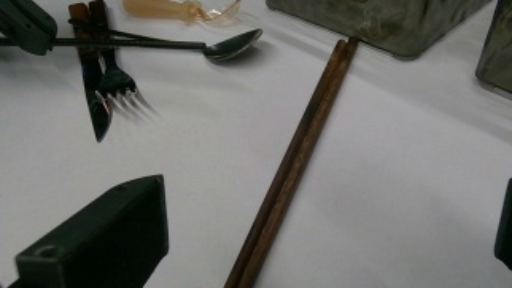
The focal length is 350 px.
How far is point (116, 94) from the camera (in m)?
0.238
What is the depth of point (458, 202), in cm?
15.1
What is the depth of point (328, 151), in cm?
18.1
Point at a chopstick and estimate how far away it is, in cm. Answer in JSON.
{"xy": [325, 101], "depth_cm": 20.3}
